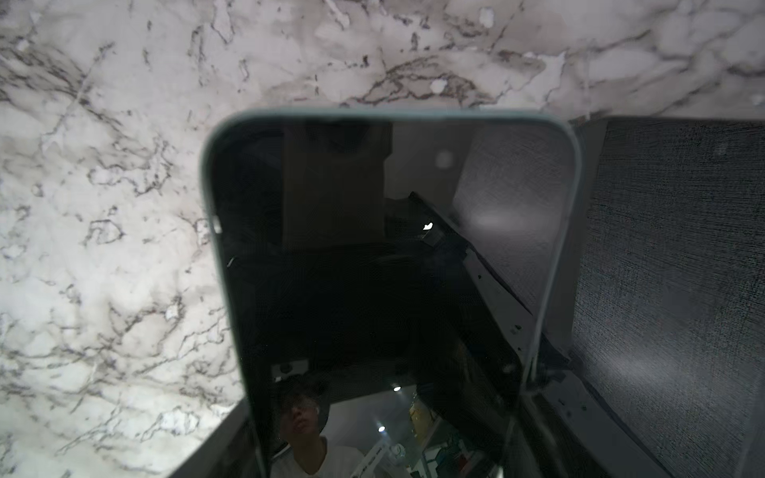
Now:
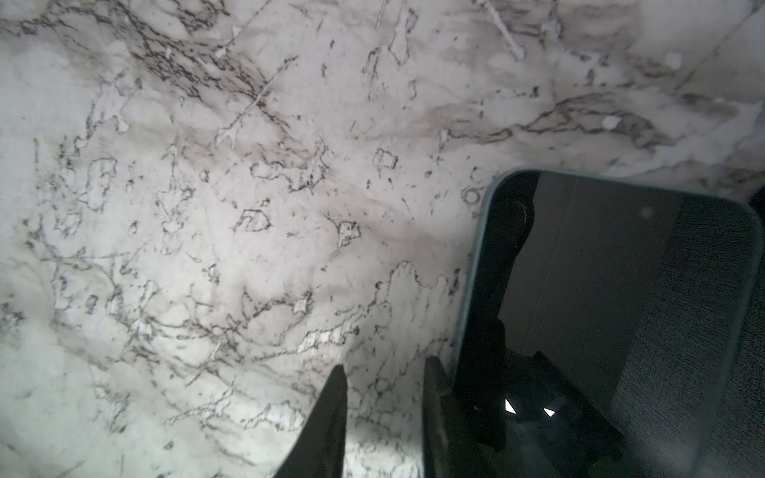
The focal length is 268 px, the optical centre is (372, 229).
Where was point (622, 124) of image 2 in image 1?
[448, 87]
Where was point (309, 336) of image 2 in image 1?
[187, 340]
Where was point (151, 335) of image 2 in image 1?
[18, 370]
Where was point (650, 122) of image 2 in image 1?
[473, 82]
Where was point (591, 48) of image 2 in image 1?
[411, 11]
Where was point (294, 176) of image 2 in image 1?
[137, 178]
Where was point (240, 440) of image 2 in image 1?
[139, 453]
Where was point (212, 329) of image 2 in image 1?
[84, 351]
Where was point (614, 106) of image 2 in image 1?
[439, 69]
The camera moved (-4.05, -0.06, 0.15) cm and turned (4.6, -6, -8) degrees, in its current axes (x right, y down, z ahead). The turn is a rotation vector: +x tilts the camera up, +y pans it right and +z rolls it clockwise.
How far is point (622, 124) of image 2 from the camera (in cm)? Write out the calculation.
In image 1: (448, 87)
Lens distortion: small, but non-square pixels can throw off triangulation
Depth by eye ≈ 8.5 cm
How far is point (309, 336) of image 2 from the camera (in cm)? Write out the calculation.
In image 1: (187, 340)
Lens distortion: small
Corrected for the turn = (187, 340) rotated by (-4.6, 6, 8) degrees = (206, 333)
Parallax in x = 206 - 309 = -103 px
Pixels from centre = 206 - 372 = -166 px
Depth = (focal length * move right - pixels from centre * move ahead) / parallax = (268 * (-4.05) - (-166) * 0.15) / (-103) = (-1085.4 - (-24.9)) / (-103) = -1060.5 / (-103) = 10.3 cm
